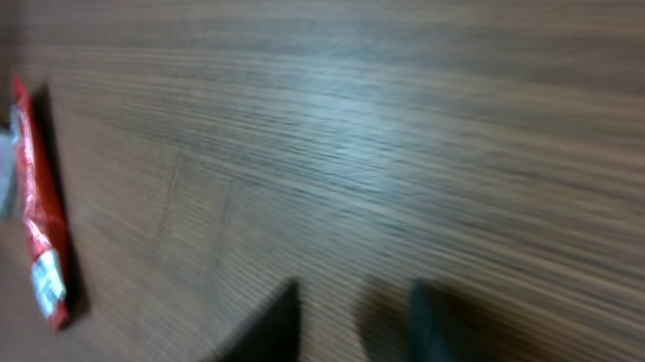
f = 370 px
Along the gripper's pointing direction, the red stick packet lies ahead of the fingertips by 3 inches.
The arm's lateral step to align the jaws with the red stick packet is 6 inches to the left.
